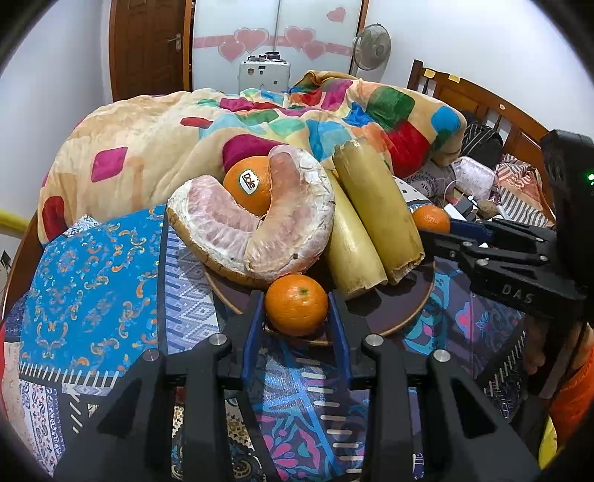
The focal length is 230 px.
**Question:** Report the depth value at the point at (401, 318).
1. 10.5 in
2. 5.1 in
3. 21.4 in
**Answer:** 2

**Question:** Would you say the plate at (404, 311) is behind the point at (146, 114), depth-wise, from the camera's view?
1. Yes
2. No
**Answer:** 2

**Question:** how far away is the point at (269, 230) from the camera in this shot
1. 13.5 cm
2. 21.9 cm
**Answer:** 1

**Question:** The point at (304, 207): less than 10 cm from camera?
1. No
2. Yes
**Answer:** 1

